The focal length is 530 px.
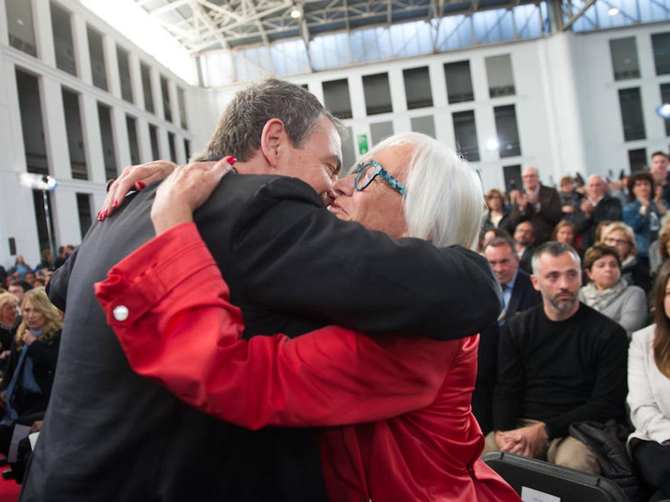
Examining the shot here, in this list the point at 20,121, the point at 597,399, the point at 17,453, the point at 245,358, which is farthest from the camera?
the point at 20,121

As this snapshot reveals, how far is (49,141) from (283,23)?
1287cm

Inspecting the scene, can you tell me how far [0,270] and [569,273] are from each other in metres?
12.0

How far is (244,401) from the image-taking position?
0.98m

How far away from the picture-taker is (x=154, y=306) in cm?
99

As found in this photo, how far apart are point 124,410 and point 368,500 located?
1.88ft

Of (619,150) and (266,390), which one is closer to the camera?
(266,390)

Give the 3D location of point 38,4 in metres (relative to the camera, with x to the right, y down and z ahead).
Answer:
(-8.82, -7.33, 15.75)

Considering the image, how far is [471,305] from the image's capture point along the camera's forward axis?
1.06 metres

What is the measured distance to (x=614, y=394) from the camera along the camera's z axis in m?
3.34

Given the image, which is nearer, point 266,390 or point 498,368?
point 266,390

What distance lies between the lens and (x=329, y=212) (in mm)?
1114

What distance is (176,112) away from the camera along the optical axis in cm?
2443

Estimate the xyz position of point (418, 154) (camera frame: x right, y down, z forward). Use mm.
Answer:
(228, -265, 1462)

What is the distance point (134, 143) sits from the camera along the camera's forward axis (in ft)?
69.9

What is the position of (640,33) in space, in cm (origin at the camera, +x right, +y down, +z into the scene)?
(1348, -962, 2376)

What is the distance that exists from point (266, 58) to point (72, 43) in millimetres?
9647

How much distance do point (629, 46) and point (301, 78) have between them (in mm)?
14764

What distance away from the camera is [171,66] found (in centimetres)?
2427

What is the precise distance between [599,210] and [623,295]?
10.4 ft

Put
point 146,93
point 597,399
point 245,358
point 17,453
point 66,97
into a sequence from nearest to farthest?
point 245,358 → point 597,399 → point 17,453 → point 66,97 → point 146,93

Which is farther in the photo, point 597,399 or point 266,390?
point 597,399

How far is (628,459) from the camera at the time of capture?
3.03m
